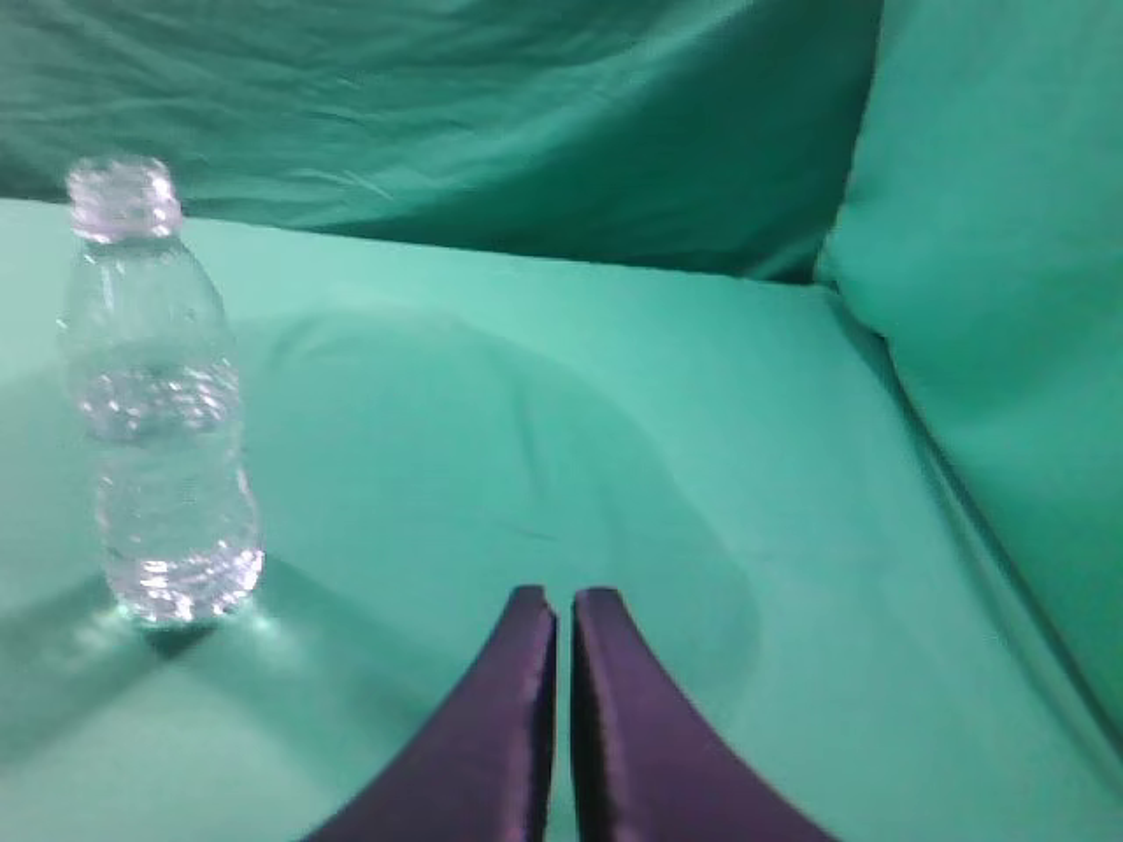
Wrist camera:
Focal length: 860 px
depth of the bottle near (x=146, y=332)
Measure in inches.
11.2 inches from the camera.
